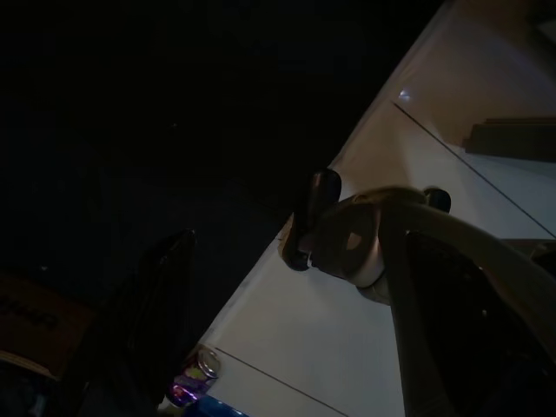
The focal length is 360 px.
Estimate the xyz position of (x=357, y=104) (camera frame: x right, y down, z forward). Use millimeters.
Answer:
(132, -176, 612)

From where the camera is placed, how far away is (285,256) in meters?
0.653

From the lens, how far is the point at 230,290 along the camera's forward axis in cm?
66.3

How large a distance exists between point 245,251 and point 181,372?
0.876 ft

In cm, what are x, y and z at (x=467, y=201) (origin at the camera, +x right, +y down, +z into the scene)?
(35.2, -0.8, 66.4)

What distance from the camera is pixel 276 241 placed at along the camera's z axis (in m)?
0.661

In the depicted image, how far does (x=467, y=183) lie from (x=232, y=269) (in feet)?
1.528

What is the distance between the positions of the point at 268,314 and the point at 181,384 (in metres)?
0.208

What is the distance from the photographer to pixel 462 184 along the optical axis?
653 millimetres

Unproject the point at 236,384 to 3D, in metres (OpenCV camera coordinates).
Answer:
(-0.091, 0.367, 0.725)

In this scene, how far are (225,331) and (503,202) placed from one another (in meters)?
0.588

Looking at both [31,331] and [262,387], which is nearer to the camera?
[31,331]

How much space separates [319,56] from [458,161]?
31.4 centimetres

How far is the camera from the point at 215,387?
705mm

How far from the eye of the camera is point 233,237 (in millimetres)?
649

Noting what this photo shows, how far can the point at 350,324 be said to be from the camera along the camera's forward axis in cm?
71.4

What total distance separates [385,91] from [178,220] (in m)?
0.421

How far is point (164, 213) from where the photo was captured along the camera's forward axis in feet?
2.006

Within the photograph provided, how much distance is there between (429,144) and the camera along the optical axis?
63.1cm
